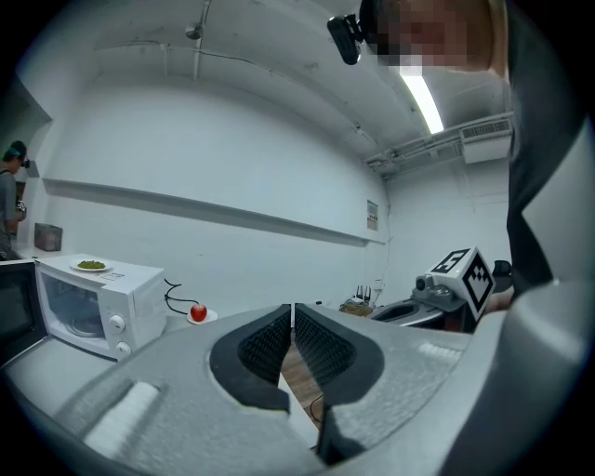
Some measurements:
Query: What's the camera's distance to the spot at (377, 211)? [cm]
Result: Around 264 centimetres
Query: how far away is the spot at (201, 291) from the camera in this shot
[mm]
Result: Around 1214 millimetres
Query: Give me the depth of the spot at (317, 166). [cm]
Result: Around 184 centimetres
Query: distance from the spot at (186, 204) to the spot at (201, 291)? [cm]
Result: Around 89 centimetres
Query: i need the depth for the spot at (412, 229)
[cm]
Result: Around 238 centimetres
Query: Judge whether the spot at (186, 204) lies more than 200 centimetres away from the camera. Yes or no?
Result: No
